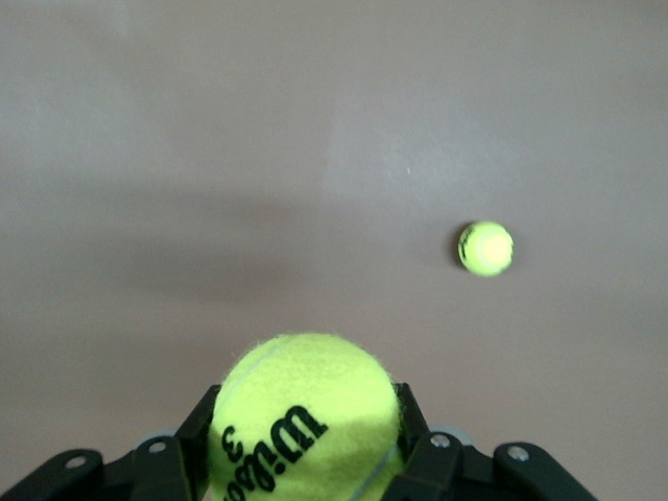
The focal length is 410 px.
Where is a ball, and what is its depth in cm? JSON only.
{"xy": [305, 428], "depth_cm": 10.9}
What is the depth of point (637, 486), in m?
0.621
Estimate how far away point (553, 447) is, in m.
0.611
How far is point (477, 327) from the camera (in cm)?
58.0
